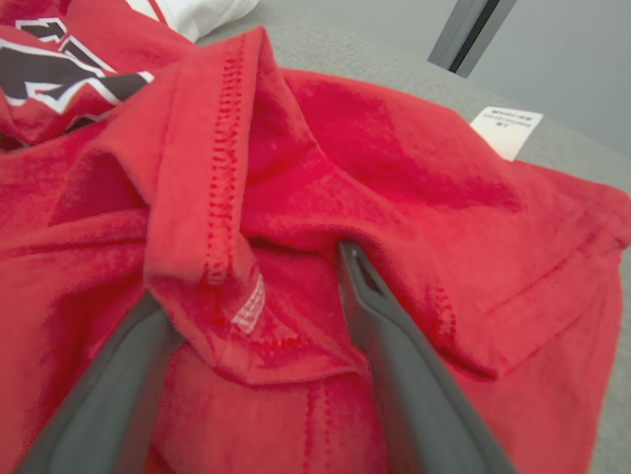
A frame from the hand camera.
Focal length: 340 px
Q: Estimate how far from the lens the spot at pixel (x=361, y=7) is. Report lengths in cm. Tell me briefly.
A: About 49.4 centimetres.
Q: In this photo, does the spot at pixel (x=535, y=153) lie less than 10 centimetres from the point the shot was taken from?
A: no
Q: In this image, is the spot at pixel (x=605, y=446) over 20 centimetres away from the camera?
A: no
